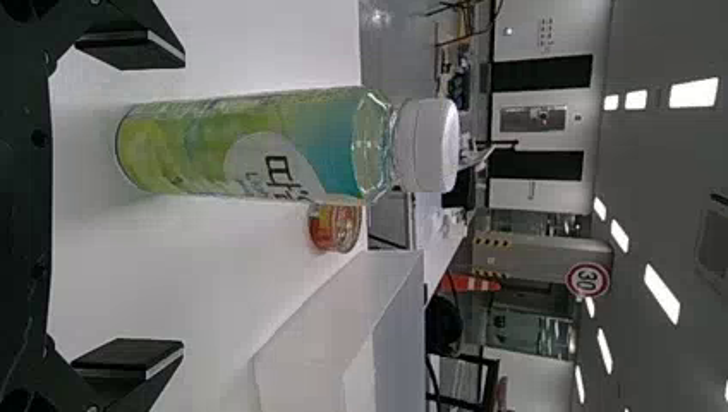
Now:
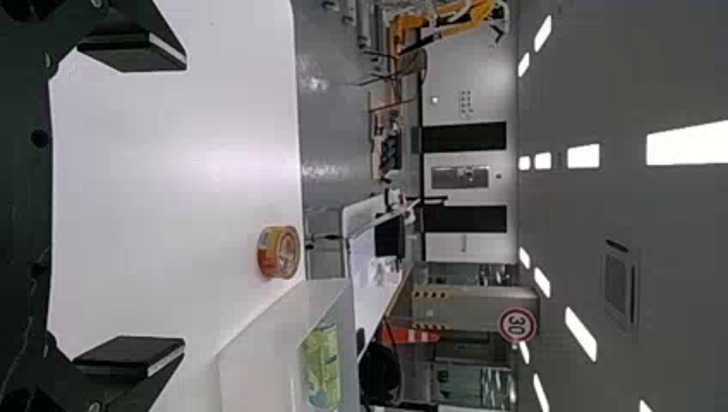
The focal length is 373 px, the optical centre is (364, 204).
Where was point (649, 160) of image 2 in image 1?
out of view
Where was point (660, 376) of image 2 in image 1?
out of view
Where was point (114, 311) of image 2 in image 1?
[101, 325]
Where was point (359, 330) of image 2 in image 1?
[421, 286]
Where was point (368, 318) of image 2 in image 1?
[432, 273]
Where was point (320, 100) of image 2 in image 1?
[383, 35]
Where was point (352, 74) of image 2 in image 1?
[419, 4]
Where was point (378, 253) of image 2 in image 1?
[445, 203]
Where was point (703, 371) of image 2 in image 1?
out of view
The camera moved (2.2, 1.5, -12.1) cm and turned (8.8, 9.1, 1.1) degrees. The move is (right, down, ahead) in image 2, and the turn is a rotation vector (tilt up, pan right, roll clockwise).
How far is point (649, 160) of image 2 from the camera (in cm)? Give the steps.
In image 1: out of view, so can't triangulate
Depth ≈ 310.8 cm
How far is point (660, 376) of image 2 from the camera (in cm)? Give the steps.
In image 1: out of view, so can't triangulate
Depth ≈ 310.5 cm
